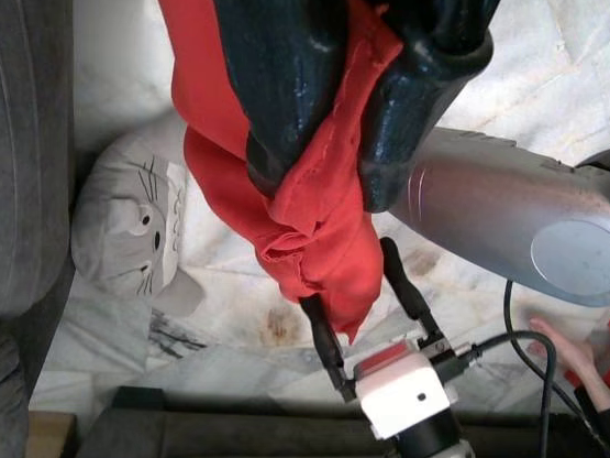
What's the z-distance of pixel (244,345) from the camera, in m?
1.253m
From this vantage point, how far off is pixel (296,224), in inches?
3.2in
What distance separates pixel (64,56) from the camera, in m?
0.519m
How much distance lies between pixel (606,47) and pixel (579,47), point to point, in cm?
6.1cm
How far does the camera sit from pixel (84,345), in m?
1.171m
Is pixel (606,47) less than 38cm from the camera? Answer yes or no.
no
